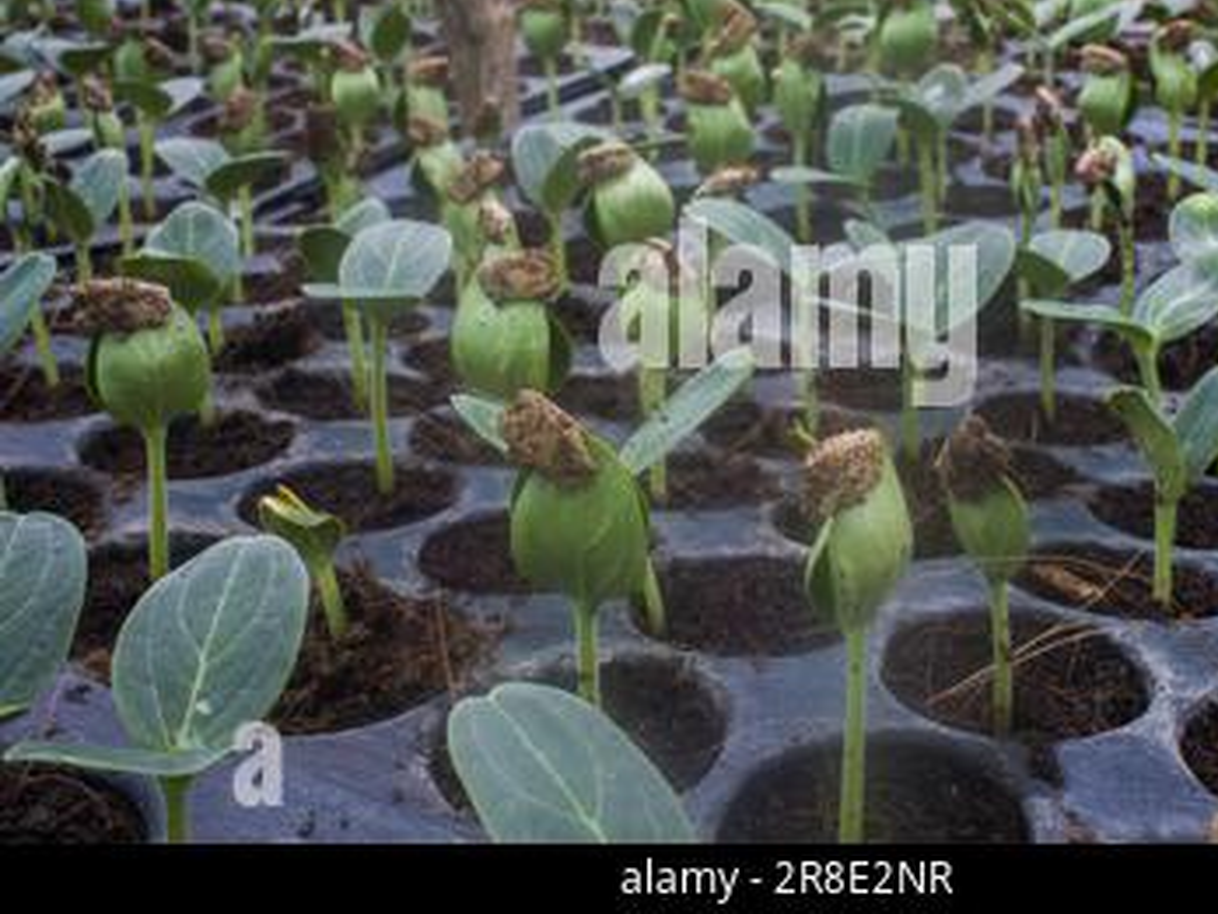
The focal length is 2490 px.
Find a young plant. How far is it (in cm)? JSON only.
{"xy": [855, 576], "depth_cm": 37.0}
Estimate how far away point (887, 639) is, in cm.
45.7
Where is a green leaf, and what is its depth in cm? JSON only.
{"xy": [558, 772], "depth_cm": 32.7}
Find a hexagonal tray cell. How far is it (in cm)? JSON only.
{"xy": [890, 796], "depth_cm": 41.7}
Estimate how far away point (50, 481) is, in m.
0.53
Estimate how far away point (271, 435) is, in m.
0.55
